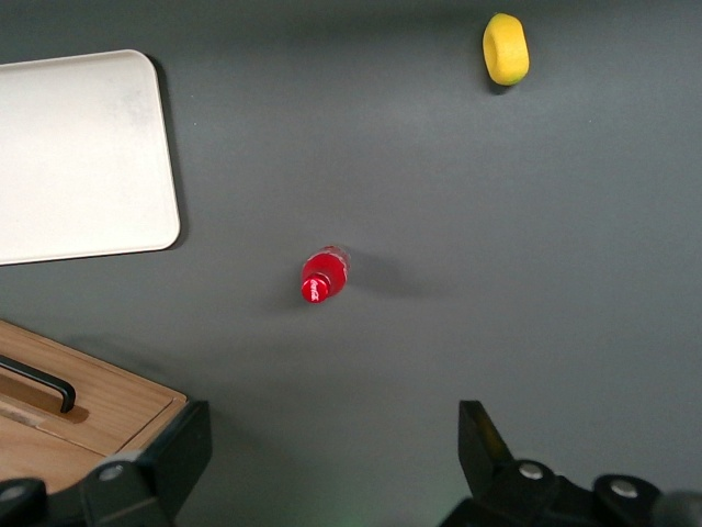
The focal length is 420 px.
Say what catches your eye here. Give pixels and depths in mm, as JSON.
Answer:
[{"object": "white tray", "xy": [78, 154], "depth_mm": 591}, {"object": "red bottle", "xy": [323, 276], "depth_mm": 425}, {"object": "black handle", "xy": [53, 381], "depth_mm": 512}, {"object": "cabinet", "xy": [99, 412], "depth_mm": 536}]

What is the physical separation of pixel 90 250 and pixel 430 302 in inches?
19.64

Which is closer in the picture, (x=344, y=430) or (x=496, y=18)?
(x=496, y=18)

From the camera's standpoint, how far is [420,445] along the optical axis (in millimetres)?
637

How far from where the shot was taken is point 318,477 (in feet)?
2.136

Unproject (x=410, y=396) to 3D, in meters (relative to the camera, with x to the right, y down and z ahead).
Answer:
(0.081, 0.197, 0.626)

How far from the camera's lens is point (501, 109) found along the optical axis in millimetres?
562

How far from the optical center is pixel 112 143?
588 millimetres

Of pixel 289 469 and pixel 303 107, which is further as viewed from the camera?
pixel 289 469

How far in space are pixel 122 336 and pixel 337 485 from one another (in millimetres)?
399

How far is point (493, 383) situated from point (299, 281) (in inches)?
12.58

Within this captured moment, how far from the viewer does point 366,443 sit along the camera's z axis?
640mm

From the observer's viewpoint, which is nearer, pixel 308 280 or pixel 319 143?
pixel 308 280

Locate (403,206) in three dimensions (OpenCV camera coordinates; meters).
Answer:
(0.065, -0.079, 0.586)

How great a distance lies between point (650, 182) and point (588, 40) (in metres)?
0.208

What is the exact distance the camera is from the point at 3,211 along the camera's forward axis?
0.607 m

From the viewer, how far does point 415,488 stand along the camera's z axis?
64.8 cm

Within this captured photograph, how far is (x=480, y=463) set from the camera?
0.348 feet
